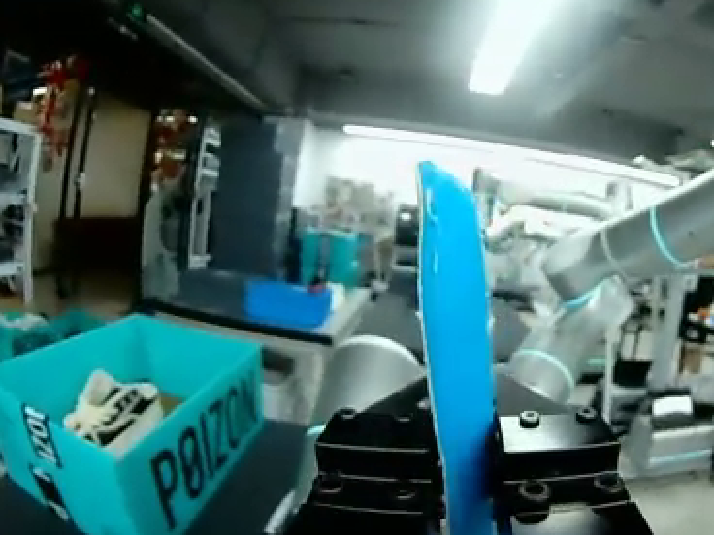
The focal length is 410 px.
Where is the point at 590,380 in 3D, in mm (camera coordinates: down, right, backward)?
(980, 1842, -2863)

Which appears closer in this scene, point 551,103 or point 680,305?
point 680,305

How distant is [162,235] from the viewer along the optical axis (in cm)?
401.8

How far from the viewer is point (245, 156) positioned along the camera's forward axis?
183.4 centimetres

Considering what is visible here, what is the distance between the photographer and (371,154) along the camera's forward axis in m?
6.528

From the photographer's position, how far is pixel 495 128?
573.1 cm

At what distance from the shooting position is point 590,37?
10.488 ft

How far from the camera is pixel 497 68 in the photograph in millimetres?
2924

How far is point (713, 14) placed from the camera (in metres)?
1.938

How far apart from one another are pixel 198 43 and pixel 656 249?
468.6 centimetres

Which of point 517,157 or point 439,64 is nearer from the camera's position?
point 439,64

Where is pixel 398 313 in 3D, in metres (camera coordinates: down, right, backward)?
(0.200, 0.179, -1.787)

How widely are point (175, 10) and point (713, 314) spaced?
4.866 m

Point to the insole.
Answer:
(451,394)

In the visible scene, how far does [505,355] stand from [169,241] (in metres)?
3.784

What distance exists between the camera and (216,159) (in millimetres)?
4148

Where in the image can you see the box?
(123,431)

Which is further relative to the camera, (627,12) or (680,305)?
(627,12)

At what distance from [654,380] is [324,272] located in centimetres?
183.7
